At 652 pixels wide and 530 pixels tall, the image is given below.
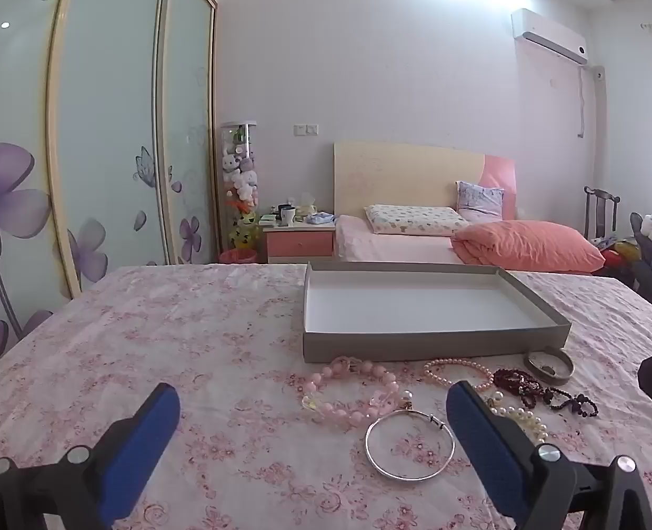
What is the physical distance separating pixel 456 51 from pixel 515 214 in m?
1.44

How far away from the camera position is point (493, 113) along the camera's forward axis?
2.19 m

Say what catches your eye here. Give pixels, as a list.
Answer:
- pale pink bead bracelet (352,390)
- thin silver bangle (408,446)

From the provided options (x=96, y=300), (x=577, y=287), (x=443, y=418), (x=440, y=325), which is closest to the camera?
(x=443, y=418)

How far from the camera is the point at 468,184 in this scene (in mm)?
2221

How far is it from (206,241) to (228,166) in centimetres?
55.0

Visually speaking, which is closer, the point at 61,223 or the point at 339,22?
the point at 61,223

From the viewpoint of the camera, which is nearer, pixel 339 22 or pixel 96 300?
pixel 96 300

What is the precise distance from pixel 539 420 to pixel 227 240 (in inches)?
94.50

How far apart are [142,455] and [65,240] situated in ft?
3.26

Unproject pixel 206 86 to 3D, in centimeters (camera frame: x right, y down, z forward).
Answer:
(-83.8, -131.0, 195.9)

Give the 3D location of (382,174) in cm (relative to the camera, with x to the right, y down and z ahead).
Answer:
(41.6, -66.7, 228.9)

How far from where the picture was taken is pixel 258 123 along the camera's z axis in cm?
220.1

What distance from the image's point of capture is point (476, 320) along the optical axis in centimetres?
38.9

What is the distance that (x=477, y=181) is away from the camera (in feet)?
7.56

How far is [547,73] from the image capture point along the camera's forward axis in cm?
204.0

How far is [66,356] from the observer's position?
0.928 ft

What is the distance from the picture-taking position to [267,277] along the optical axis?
52.2 centimetres
